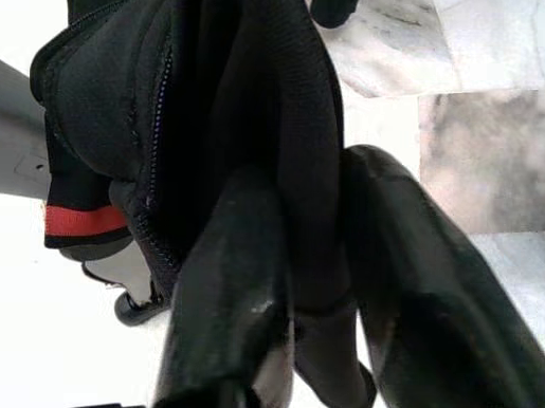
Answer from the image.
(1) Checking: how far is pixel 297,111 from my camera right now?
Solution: 6.9 centimetres
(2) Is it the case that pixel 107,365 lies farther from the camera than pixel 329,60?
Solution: yes
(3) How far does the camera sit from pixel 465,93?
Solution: 82.5 centimetres
